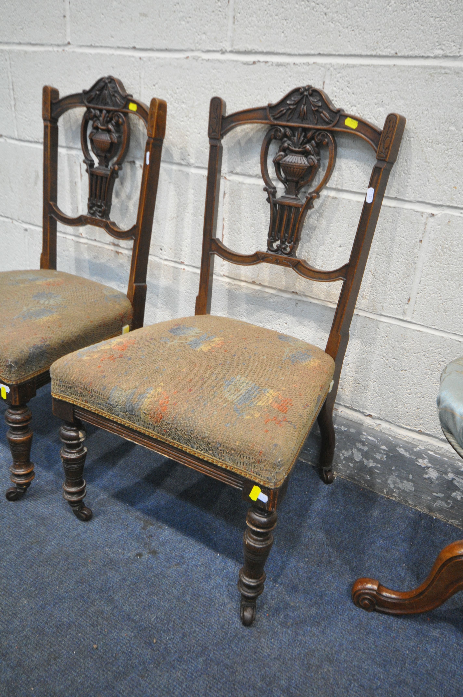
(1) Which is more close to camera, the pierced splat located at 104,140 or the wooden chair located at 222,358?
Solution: The wooden chair
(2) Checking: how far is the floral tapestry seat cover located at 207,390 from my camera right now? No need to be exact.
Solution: 1.1 metres
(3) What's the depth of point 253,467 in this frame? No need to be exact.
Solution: 1.0 metres
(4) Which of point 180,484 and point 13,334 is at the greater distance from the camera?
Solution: Point 180,484
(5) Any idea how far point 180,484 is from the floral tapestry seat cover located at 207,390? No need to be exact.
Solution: 0.5 metres
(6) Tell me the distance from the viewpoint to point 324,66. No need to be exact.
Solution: 1.2 metres
